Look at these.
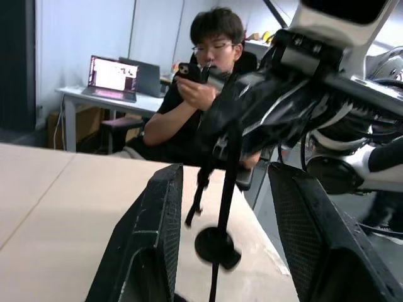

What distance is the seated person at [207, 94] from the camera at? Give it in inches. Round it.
The camera is 30 inches from the seated person at [207, 94].
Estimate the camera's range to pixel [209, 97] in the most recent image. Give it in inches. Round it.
Its depth is about 30 inches.
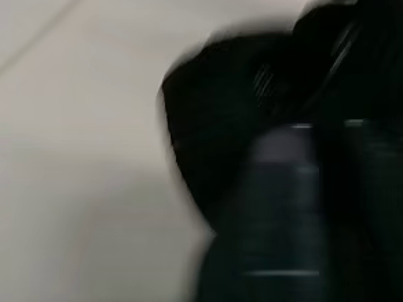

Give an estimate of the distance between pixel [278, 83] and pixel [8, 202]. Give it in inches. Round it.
About 5 inches, straight-line.
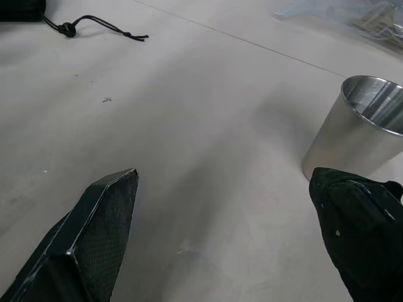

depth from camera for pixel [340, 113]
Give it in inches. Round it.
7 inches, roughly.
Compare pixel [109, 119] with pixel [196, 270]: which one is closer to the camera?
Pixel [196, 270].
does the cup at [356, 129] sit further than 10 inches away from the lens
no
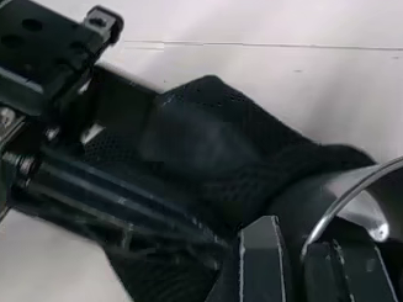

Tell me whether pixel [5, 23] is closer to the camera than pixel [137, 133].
yes
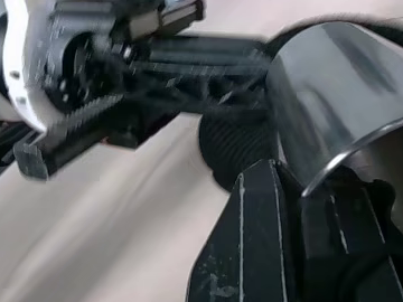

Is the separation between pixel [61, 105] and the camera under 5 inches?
no
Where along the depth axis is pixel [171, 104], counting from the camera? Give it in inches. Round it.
It's roughly 6 inches from the lens.
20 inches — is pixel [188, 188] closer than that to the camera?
yes
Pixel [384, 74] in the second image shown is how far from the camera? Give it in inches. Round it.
The camera is 4 inches from pixel [384, 74] in the second image shown.
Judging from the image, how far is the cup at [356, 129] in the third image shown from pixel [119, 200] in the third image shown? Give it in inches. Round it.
They're about 6 inches apart.
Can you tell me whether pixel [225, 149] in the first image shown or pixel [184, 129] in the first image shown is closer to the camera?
I'd say pixel [225, 149] in the first image shown.
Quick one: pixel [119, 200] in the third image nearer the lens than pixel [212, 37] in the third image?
yes
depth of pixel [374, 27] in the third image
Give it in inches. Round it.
I'd say 16 inches.
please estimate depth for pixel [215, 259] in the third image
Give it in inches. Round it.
Roughly 6 inches.
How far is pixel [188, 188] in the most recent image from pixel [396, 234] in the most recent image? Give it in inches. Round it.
About 8 inches apart.
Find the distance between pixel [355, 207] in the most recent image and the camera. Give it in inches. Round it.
Roughly 3 inches.
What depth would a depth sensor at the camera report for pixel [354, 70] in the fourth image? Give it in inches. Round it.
The depth is 10 inches.
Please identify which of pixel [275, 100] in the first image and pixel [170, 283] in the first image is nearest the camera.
Pixel [170, 283] in the first image is in front.
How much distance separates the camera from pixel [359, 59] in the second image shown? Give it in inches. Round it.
4 inches from the camera.
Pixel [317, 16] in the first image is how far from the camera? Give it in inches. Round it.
It's roughly 5 inches from the lens.
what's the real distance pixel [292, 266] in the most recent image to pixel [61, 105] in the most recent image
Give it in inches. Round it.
The distance is about 6 inches.
